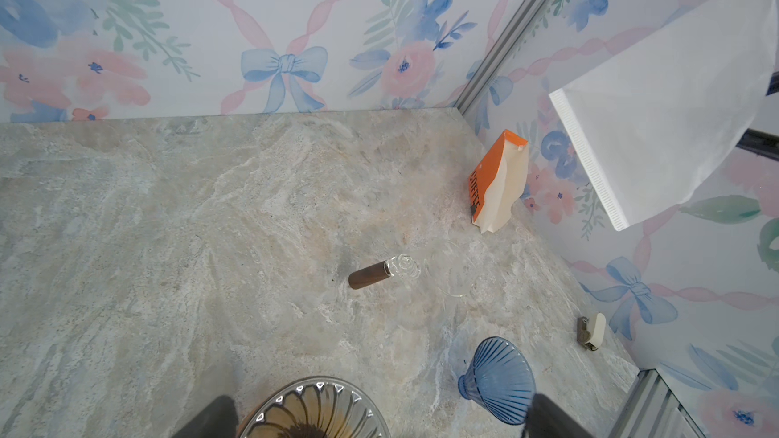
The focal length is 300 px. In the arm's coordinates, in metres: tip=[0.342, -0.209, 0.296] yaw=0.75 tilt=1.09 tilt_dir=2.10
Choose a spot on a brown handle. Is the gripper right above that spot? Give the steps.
Brown handle: at (372, 273)
Where the gripper would land: (290, 436)
Offset right in the picture ≈ 0.082 m
Offset up in the picture ≈ 0.163 m
Picture right, in the arm's axes = (cos(yaw), sin(yaw)) = (cos(0.75), sin(0.75)) = (0.732, 0.682)
Picture up, in the arm's axes = (-sin(yaw), cos(yaw)) = (-0.682, 0.732)
Move = offset right × picture right + offset up × picture up = 0.082 × (0.732, 0.682) + 0.163 × (-0.682, 0.732) = (-0.051, 0.175) m
Target = tip + move = (0.342, -0.209) + (-0.051, 0.175) = (0.291, -0.034) m
Length of the move = √((-0.051)² + 0.175²) = 0.182 m
Lined up (within 0.02 m)? 0.182 ≥ 0.02, so no
